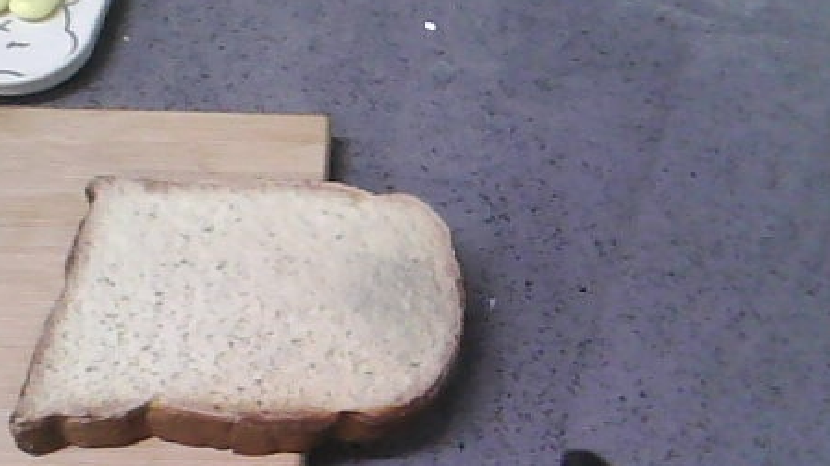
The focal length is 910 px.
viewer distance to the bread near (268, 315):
12 inches
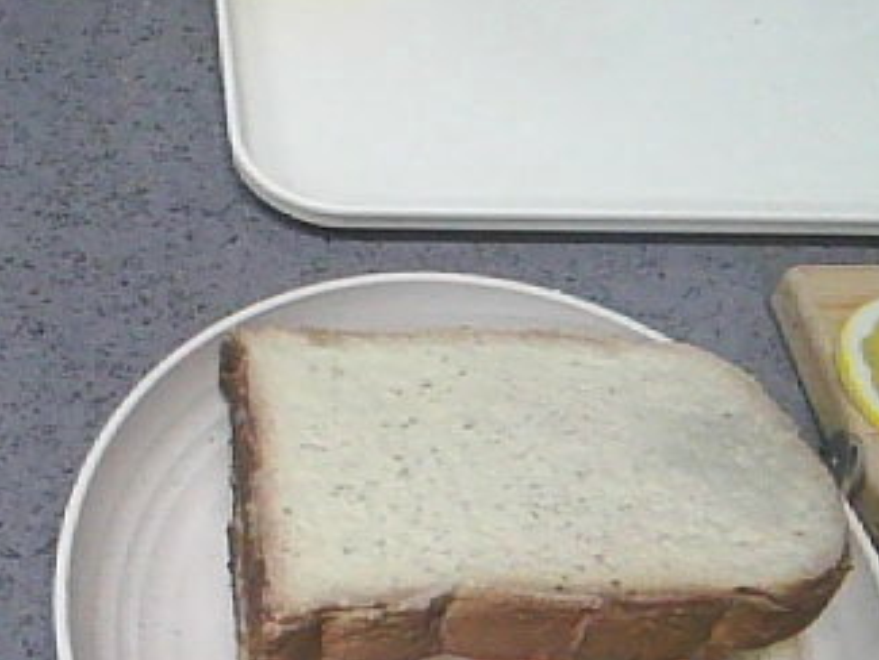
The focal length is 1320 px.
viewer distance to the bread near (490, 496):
12 inches
